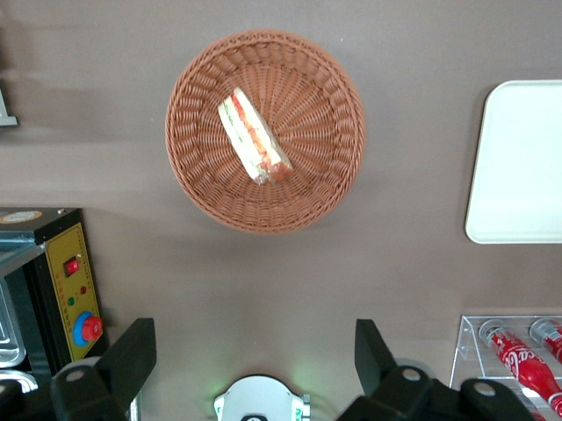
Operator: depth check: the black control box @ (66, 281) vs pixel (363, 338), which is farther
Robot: black control box @ (66, 281)
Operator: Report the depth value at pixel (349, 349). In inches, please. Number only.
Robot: 26.7
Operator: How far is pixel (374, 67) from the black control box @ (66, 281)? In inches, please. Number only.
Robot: 23.3
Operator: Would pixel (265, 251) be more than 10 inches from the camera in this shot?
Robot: Yes.
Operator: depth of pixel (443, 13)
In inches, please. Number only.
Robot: 19.3
